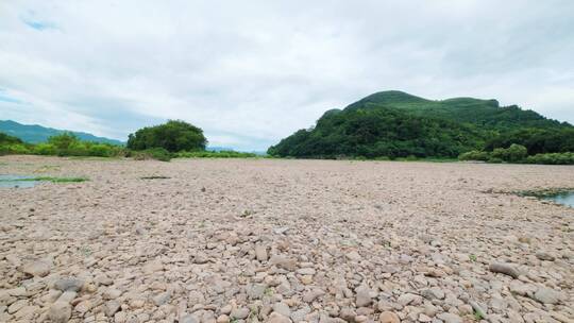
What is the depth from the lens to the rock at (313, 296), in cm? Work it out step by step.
Edges: (303, 300), (321, 289)
True size parallel to the image plane ≈ 27.2 cm
Size in the image = √((321 − 303)² + (300 − 289)²) = 21 px
Focal length ≈ 280 px
Distance = focal length × true size / size in the image = 280 × 27.2 / 21 = 362.7 cm
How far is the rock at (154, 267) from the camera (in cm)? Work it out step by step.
Edges: (142, 268), (163, 265)
True size parallel to the image plane ≈ 31.1 cm
Size in the image = √((163 − 142)² + (268 − 265)²) = 21 px
Distance = focal length × true size / size in the image = 280 × 31.1 / 21 = 414.7 cm
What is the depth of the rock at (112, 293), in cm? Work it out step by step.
Edges: (102, 294), (122, 292)
True size parallel to the image plane ≈ 24.2 cm
Size in the image = √((122 − 102)² + (294 − 292)²) = 20 px
Distance = focal length × true size / size in the image = 280 × 24.2 / 20 = 338.8 cm
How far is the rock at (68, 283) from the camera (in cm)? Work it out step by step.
Edges: (54, 284), (83, 284)
True size parallel to the image plane ≈ 35.7 cm
Size in the image = 83 − 54 = 29 px
Distance = focal length × true size / size in the image = 280 × 35.7 / 29 = 344.7 cm
